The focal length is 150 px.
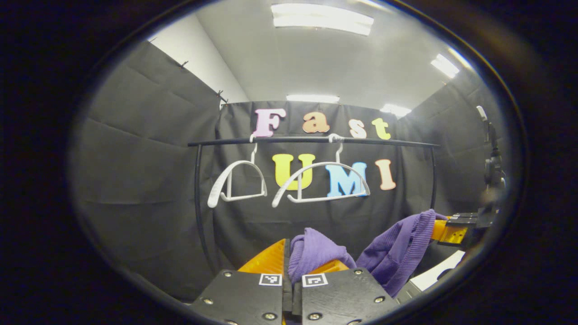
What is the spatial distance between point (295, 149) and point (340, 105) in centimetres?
75.2

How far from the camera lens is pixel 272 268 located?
0.072 m

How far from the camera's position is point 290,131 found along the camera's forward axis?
1.209 metres

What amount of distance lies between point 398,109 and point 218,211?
4310 mm

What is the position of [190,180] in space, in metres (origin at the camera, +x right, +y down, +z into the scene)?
(-0.693, 0.131, 0.845)

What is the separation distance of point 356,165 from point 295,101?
89.1 cm

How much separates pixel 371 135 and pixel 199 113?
153.8cm

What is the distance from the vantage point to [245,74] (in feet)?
6.669

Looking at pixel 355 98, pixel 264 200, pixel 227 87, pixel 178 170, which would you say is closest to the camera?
pixel 178 170

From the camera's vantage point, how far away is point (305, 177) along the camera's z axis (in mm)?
1081

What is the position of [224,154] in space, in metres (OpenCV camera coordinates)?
(-0.518, -0.090, 1.072)

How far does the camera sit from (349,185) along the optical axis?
1.042 meters

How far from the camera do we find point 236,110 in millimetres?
1239

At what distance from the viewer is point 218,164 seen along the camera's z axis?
105.3 cm

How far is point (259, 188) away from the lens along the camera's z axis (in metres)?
1.035

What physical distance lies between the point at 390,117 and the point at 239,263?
7.116 feet

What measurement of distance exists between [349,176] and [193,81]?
62.20 inches

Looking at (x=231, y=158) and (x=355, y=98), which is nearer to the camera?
(x=231, y=158)

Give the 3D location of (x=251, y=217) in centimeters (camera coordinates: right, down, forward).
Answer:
(-27.0, 43.4, 94.6)

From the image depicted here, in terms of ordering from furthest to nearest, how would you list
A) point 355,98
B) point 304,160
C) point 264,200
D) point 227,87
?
1. point 355,98
2. point 227,87
3. point 304,160
4. point 264,200

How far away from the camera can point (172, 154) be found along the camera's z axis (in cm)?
70.7

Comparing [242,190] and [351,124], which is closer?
[242,190]

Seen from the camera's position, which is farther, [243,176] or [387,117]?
[387,117]
